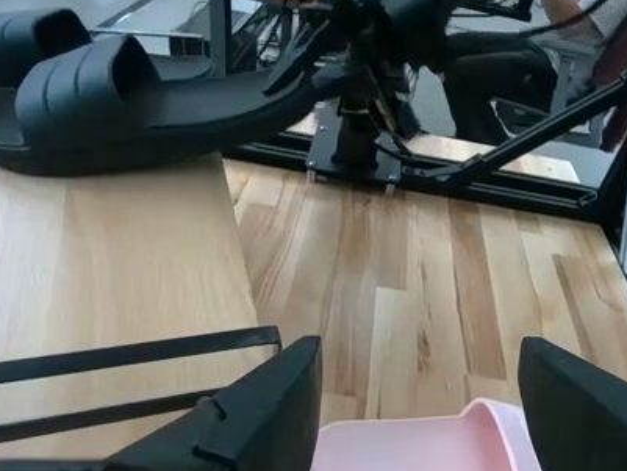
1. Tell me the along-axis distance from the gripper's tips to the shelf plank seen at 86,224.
0.22 metres
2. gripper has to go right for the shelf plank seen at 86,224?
no
